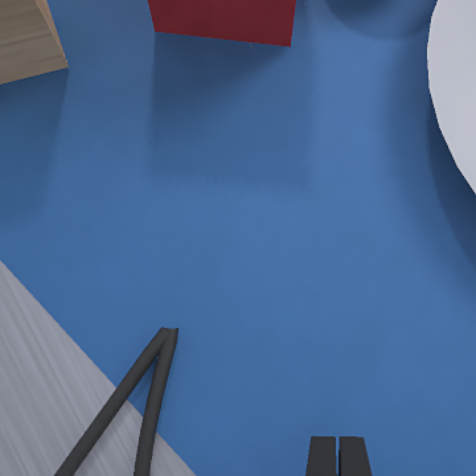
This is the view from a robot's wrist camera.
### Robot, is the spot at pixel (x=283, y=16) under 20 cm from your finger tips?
yes

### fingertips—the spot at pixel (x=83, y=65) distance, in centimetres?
15.9 cm

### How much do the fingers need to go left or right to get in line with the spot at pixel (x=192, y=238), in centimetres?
4.7 cm left

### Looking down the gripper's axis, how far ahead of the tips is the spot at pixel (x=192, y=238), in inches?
1.8 in

